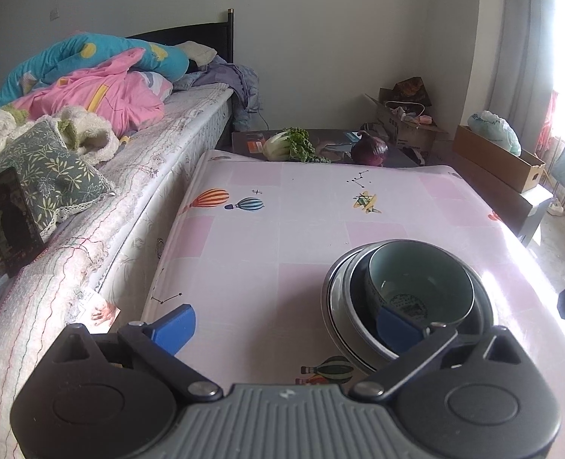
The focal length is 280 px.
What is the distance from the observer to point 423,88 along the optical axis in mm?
1548

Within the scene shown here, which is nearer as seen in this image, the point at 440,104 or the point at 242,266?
the point at 242,266

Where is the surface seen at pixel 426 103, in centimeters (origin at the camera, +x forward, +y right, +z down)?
(154.6, 93.9, -84.1)

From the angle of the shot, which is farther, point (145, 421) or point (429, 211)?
point (429, 211)

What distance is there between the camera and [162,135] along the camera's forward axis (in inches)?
24.93

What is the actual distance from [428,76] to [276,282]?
1.926 metres

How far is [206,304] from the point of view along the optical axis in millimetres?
303

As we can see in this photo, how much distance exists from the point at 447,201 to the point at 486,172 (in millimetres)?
644

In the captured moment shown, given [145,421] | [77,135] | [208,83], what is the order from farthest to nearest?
[208,83]
[77,135]
[145,421]

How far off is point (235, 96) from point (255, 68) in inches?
10.86

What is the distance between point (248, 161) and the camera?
0.623m

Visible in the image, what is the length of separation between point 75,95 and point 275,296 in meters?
0.717

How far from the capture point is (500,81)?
110.1 centimetres

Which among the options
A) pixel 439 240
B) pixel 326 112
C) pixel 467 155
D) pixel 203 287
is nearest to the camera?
pixel 203 287

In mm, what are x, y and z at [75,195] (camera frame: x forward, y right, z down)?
(355, -328, -58)

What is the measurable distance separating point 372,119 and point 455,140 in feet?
3.257

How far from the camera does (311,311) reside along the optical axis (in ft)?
0.989

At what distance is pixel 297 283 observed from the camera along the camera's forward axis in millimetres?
334

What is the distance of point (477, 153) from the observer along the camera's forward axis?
3.035 ft

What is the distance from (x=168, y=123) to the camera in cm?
71.6

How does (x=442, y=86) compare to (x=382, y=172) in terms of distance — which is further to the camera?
(x=442, y=86)

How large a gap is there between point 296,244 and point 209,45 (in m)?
1.730

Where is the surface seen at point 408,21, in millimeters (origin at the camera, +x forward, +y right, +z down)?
(1427, 870, -1479)
